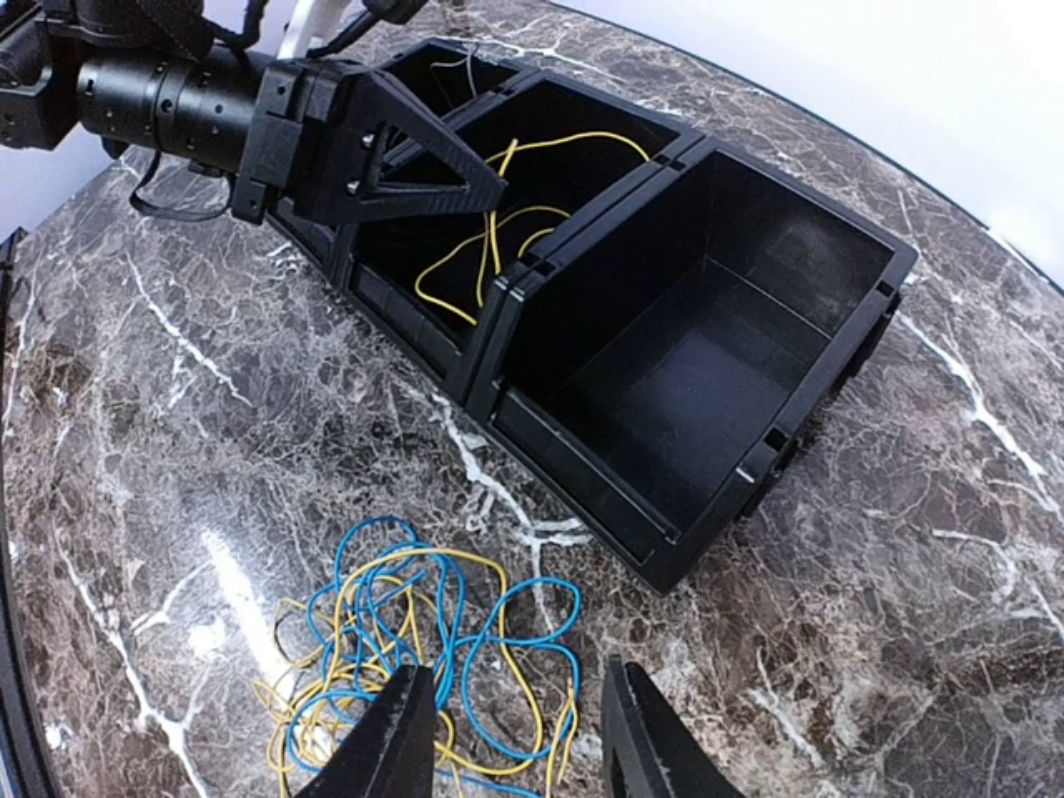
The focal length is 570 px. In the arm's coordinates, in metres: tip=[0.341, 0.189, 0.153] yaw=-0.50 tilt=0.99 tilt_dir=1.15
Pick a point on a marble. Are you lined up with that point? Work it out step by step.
Marble: at (208, 416)
Where the gripper would land, going straight down: (565, 698)
Offset right in the image ≈ -0.215 m
Offset up in the image ≈ 0.153 m
Image right, in the arm's axes = (cos(yaw), sin(yaw)) = (cos(-0.50), sin(-0.50)) = (0.878, -0.479)
Image up, in the arm's axes = (-sin(yaw), cos(yaw)) = (0.479, 0.878)
Move = offset right * image right + offset up * image up = -0.215 * (0.878, -0.479) + 0.153 * (0.479, 0.878) = (-0.115, 0.237) m
New position = tip + move = (0.341, 0.189) + (-0.115, 0.237) = (0.226, 0.426) m
Length of the move = sqrt((-0.115)^2 + 0.237^2) = 0.263 m
Lined up (within 0.02 m)? 0.263 >= 0.02, so no
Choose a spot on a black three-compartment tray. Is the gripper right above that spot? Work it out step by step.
Black three-compartment tray: at (652, 358)
Where the gripper would land, going straight down: (565, 698)
Offset right in the image ≈ 0.051 m
Offset up in the image ≈ 0.160 m
Image right, in the arm's axes = (cos(yaw), sin(yaw)) = (cos(-0.50), sin(-0.50)) = (0.878, -0.479)
Image up, in the arm's axes = (-sin(yaw), cos(yaw)) = (0.479, 0.878)
Move = offset right * image right + offset up * image up = 0.051 * (0.878, -0.479) + 0.160 * (0.479, 0.878) = (0.121, 0.116) m
New position = tip + move = (0.341, 0.189) + (0.121, 0.116) = (0.462, 0.305) m
Length of the move = sqrt(0.121^2 + 0.116^2) = 0.168 m
Lined up (within 0.02 m)? 0.168 >= 0.02, so no
